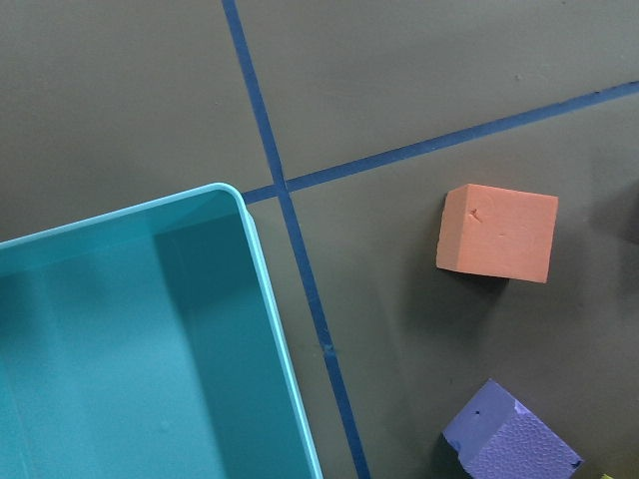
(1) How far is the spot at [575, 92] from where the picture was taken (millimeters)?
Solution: 375
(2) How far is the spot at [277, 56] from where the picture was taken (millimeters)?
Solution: 370
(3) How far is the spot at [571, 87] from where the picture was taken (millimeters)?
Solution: 375
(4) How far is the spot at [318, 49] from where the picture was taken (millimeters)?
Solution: 371
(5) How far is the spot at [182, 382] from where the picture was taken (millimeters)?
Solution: 371
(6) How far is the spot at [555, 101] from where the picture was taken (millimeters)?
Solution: 375
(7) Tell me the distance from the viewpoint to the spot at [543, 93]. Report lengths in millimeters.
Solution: 374
